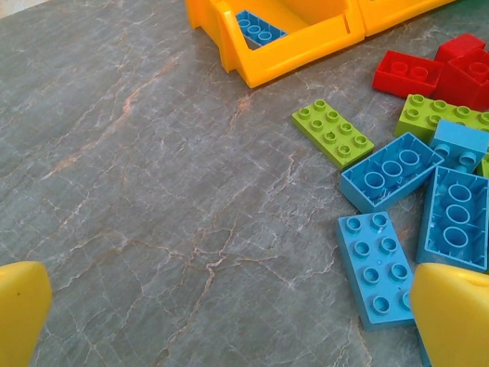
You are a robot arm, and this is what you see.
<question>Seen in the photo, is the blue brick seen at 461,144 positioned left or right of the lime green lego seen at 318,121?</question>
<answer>right</answer>
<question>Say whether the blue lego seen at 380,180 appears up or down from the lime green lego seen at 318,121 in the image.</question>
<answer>down</answer>
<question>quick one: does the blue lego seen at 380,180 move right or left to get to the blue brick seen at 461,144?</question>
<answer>right</answer>
